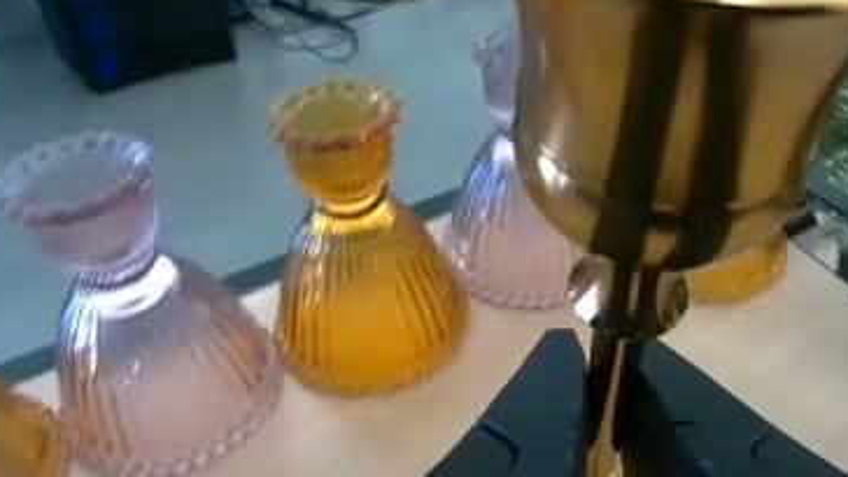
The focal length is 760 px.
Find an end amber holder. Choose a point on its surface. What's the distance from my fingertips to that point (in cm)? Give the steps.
Where the fingertips would meet: at (603, 365), depth ≈ 11.0 cm
End amber holder: at (373, 305), depth ≈ 24.2 cm
Ahead = object depth - fingertip depth = 24.2 - 11.0 = 13.2 cm
Right of the fingertips ≈ -6.1 cm
Down from the fingertips ≈ 0.4 cm
Distance = sqrt(ahead^2 + right^2 + down^2) = sqrt(13.2^2 + (-6.1)^2 + 0.4^2) = 14.5 cm
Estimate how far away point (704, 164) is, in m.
0.070
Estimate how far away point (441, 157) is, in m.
2.063
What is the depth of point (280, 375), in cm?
25.3
